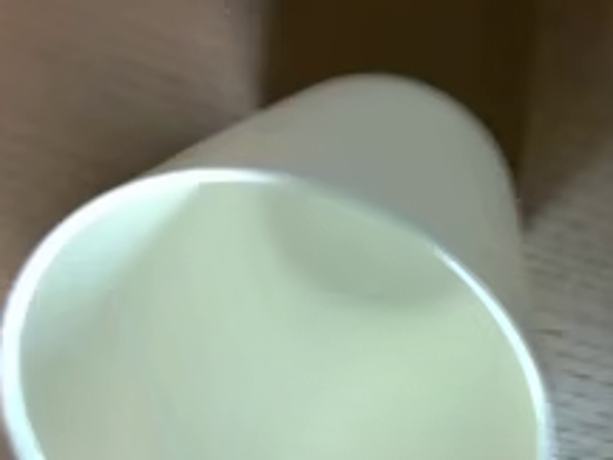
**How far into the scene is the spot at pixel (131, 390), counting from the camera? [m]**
0.154 meters

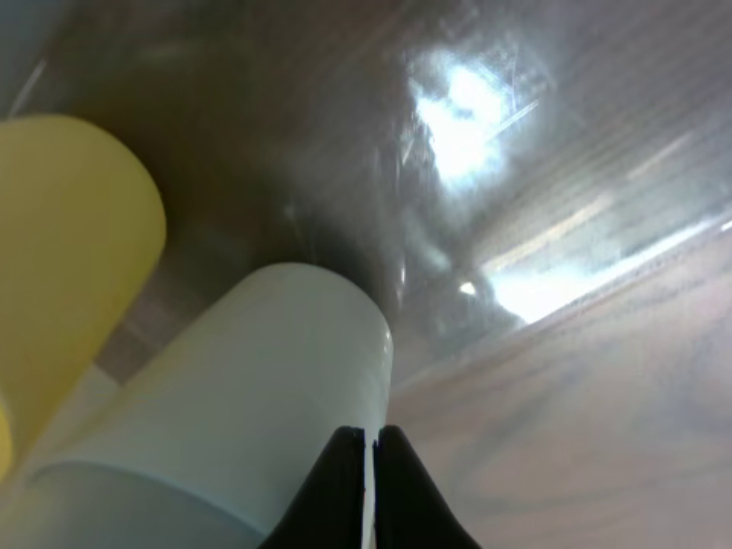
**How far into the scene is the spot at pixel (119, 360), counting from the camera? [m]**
0.204 meters

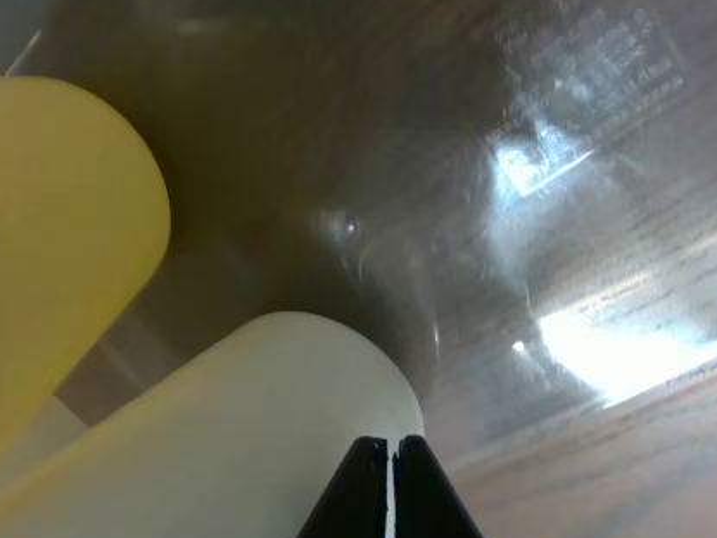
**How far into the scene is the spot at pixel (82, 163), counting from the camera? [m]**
0.110 meters

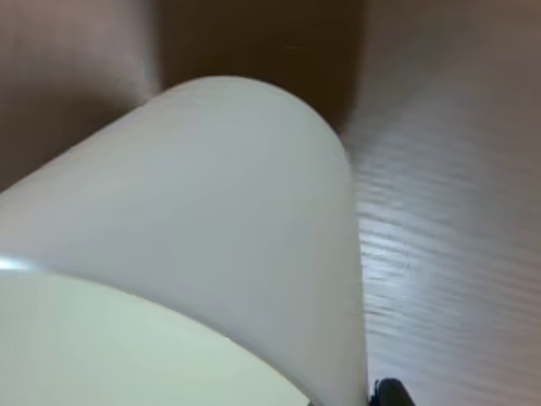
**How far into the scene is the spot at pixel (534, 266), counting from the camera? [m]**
0.180 meters

